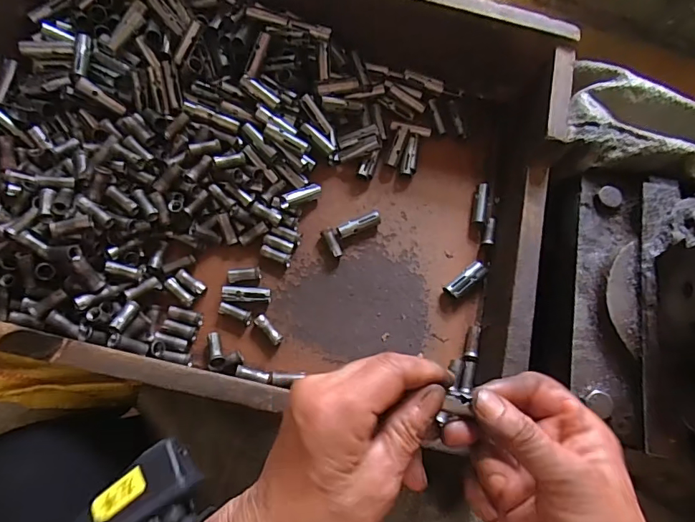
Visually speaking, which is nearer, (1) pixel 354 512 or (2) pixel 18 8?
(1) pixel 354 512

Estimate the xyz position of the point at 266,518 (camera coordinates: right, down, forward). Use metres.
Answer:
(-0.037, 0.117, 0.208)

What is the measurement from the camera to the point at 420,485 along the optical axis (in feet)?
0.798

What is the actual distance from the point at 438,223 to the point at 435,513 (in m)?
0.225

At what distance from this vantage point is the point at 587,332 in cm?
34.5

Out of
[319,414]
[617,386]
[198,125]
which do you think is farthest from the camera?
[198,125]

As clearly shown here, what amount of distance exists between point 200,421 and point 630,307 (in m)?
0.331

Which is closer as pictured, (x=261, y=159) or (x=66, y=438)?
(x=66, y=438)

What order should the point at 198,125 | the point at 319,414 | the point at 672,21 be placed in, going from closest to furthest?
the point at 319,414
the point at 198,125
the point at 672,21

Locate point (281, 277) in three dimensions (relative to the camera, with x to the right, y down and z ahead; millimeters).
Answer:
(-54, 14, 369)

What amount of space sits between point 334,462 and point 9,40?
401 mm

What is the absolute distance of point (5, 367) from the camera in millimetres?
337

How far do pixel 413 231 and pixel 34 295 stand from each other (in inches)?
11.34

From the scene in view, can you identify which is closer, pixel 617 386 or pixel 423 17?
pixel 617 386

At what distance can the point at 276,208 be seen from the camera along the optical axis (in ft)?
1.232

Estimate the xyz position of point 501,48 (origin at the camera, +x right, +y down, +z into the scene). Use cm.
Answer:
(12.8, -17.7, 37.9)

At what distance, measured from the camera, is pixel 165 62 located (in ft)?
1.199

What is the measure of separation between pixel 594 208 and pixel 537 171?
6.5cm

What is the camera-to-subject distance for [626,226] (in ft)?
1.207

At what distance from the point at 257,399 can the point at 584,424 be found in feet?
0.622

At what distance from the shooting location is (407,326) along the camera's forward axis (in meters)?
0.367

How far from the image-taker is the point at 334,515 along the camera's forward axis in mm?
202

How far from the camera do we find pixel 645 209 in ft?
1.172
